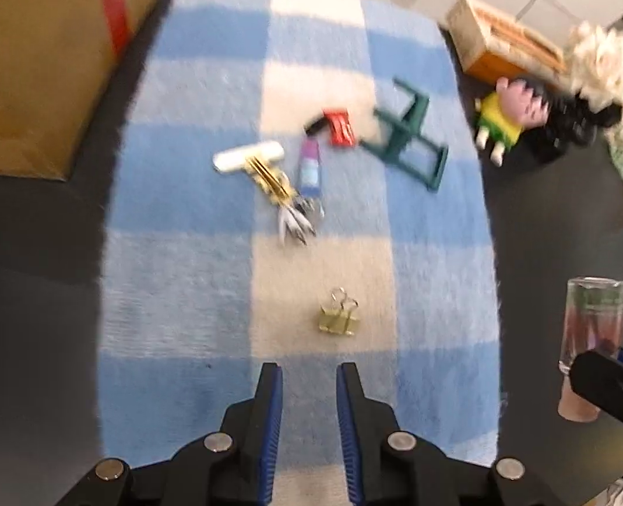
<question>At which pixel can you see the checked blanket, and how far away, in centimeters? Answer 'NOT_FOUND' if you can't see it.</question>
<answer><184, 269>, 27.4cm</answer>
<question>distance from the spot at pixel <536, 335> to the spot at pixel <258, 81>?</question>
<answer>The distance is about 42.3cm.</answer>
